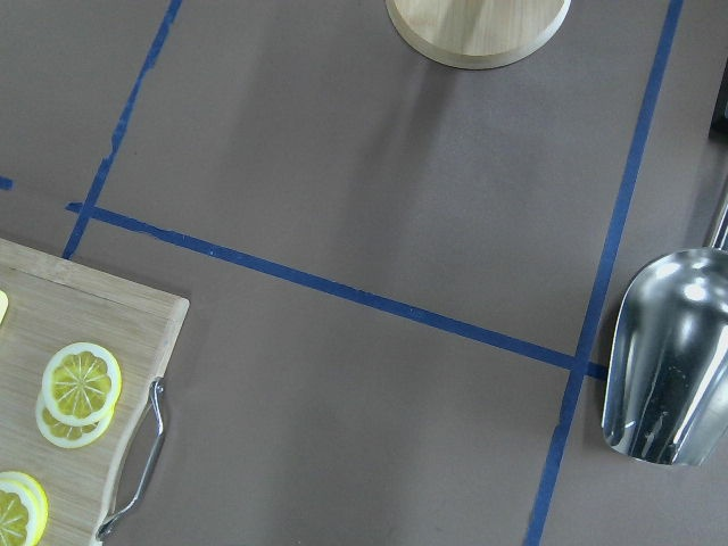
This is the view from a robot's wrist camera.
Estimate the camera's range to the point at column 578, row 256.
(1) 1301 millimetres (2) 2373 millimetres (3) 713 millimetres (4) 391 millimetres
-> 4
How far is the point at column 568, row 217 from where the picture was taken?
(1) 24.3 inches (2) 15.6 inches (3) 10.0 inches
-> 2
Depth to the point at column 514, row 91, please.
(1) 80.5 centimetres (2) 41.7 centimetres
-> 2
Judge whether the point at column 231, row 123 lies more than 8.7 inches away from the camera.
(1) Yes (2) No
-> 1
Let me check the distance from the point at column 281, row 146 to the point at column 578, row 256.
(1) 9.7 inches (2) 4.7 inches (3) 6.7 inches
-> 1
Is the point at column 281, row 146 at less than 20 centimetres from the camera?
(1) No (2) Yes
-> 1
